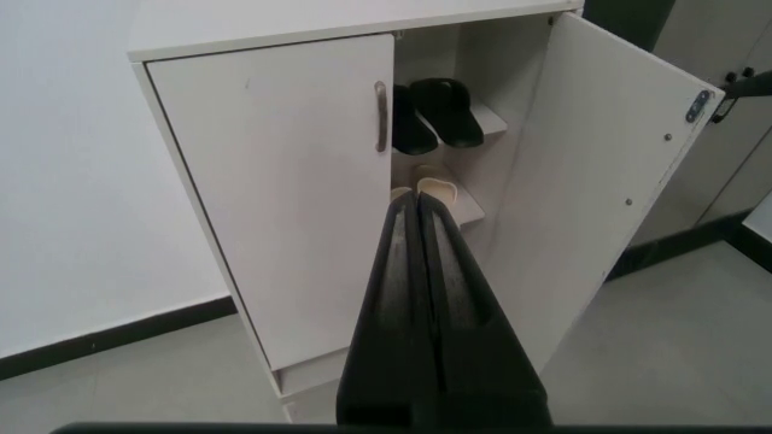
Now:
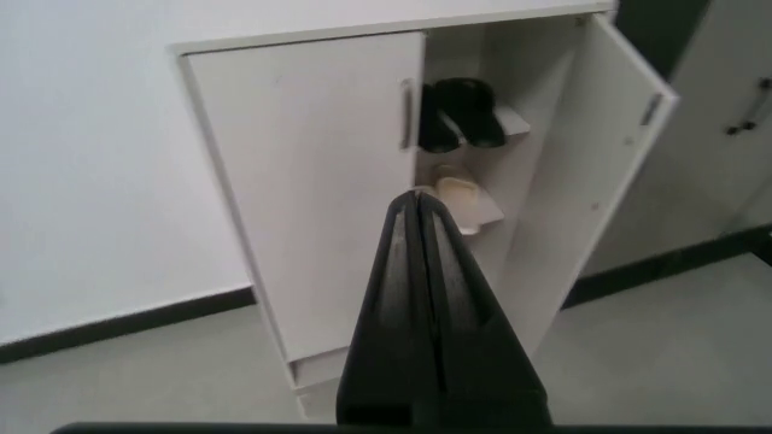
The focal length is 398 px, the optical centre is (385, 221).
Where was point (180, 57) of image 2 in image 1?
[141, 64]
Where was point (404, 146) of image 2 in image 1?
[380, 149]
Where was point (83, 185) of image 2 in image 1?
[50, 198]
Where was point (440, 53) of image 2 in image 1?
[412, 54]
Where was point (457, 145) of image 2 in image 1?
[435, 145]
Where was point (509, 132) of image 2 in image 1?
[486, 131]
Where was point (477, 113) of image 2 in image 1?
[452, 114]
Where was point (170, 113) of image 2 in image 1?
[139, 122]
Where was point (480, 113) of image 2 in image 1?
[455, 114]
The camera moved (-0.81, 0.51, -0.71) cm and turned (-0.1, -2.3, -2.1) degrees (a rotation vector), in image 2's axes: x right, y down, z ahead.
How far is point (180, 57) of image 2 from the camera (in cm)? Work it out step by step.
In image 1: (141, 64)
Lens distortion: small
Without the rotation = (141, 64) rotated by (0.1, 2.3, 2.1) degrees = (168, 58)
Shift in x = 168 - 180 = -12 px
Pixels from centre = 168 - 385 = -217 px
Depth = (focal length * move right - pixels from centre * move ahead) / shift = (398 * (-0.81) - (-217) * (-0.71)) / (-12) = (-322.38 - 154.07) / (-12) = -476.45 / (-12) = 39.7 cm
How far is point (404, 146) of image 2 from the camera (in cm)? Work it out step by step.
In image 1: (380, 149)
Lens distortion: small
Without the rotation = (380, 149) rotated by (0.1, 2.3, 2.1) degrees = (399, 148)
Shift in x = 399 - 404 = -5 px, too small to triangulate
Estimated depth ≈ 56.8 cm
